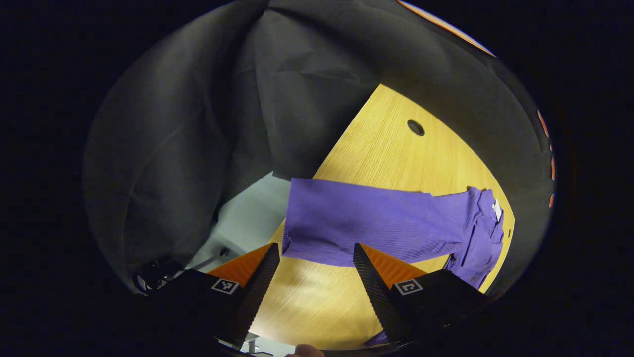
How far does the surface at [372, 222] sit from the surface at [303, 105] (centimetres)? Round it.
52 centimetres
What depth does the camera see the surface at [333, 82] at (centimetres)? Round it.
44 centimetres
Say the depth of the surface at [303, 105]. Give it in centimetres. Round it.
53 centimetres
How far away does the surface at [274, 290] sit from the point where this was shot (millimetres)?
156 millimetres
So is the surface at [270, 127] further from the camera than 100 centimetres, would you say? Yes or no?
No
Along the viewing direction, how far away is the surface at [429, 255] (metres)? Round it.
0.20 metres
